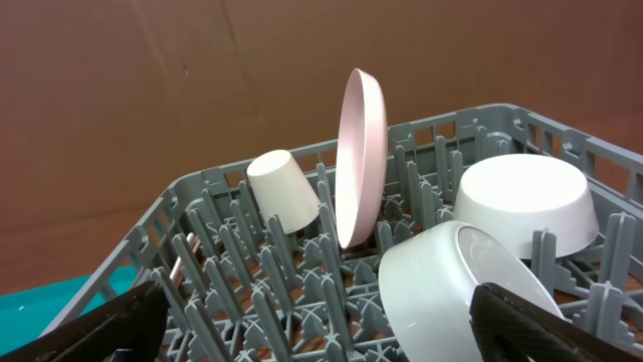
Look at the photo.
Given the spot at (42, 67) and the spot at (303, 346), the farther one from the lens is the spot at (42, 67).
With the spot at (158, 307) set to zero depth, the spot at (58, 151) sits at 559 mm.
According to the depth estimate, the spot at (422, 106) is 575 mm from the camera.
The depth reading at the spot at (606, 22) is 511 mm.
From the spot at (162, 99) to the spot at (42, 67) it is 216 mm.
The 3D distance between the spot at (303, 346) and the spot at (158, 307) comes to 223 mm.
